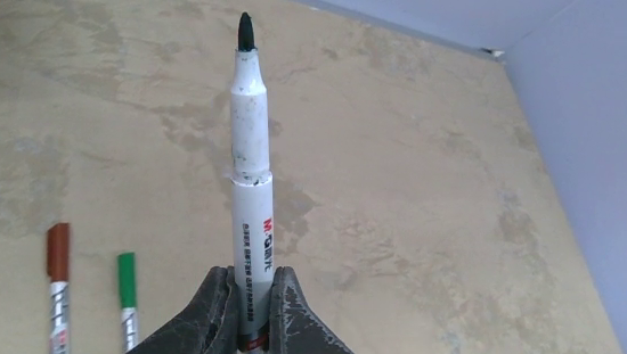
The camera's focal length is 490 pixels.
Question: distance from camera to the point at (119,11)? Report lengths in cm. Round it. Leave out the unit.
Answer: 45

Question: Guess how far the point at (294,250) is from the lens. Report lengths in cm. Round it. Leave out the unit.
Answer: 44

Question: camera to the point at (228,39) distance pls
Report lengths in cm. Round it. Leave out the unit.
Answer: 51

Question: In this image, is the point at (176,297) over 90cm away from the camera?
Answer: no

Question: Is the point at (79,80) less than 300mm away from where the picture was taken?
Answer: no

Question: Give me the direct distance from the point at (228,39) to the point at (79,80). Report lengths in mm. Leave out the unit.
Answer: 170

